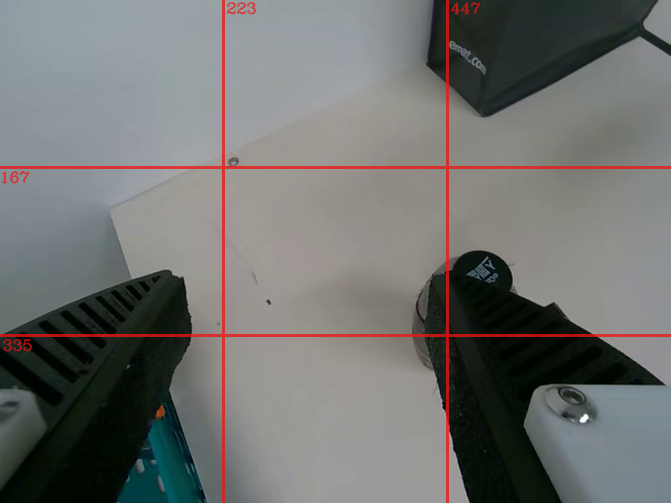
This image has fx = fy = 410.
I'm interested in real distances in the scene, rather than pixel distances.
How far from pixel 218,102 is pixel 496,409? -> 0.490 meters.
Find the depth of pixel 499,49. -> 0.467 meters.
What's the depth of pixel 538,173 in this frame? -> 0.495 meters.
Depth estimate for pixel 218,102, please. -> 0.487 meters.
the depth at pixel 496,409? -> 0.072 meters.
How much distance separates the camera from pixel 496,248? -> 0.454 meters.
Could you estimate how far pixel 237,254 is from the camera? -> 0.478 meters.
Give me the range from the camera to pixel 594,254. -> 0.440 meters.
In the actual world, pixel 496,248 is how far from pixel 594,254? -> 0.103 meters.
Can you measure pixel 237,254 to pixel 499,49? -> 0.385 meters.
